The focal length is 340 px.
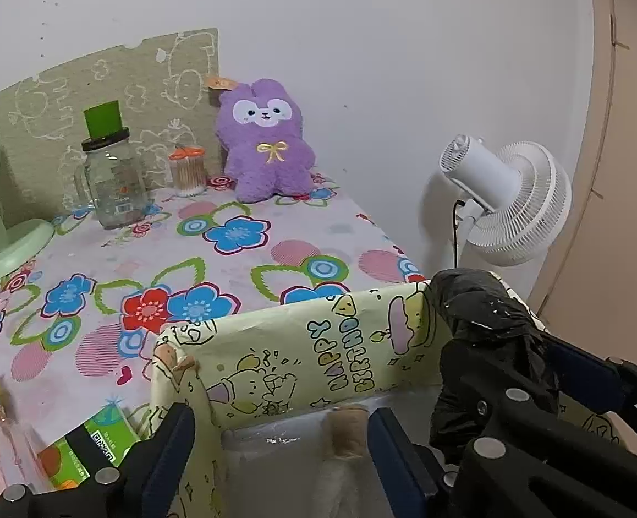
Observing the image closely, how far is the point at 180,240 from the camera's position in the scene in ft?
1.306

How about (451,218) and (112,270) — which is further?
(451,218)

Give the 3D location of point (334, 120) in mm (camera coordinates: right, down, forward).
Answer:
(35, -269, 617)

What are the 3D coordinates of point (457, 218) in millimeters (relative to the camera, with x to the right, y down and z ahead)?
(280, -90, 644)

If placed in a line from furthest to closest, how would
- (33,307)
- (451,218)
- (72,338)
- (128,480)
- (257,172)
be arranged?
1. (451,218)
2. (257,172)
3. (33,307)
4. (72,338)
5. (128,480)

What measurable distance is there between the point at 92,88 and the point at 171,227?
0.308 meters

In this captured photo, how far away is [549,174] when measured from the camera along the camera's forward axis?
517 millimetres

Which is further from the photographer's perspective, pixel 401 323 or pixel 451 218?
pixel 451 218

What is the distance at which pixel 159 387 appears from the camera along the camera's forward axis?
11.2 cm

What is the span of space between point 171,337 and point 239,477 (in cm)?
9.4

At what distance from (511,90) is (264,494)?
942mm

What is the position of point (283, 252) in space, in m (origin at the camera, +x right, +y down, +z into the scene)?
(-0.039, -0.007, 0.376)

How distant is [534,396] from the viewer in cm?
7.4

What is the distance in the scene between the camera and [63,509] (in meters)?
0.045

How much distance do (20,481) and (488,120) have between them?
3.214 ft

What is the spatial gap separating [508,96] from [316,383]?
2.844 feet

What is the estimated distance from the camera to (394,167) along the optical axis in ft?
2.346

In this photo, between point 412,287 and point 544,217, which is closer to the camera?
point 412,287

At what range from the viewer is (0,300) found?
0.976 feet

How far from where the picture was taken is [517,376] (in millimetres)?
85

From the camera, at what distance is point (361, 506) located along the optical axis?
0.490 feet

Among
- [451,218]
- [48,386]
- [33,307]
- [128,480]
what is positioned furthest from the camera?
[451,218]

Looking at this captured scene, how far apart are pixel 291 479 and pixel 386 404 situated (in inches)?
3.02
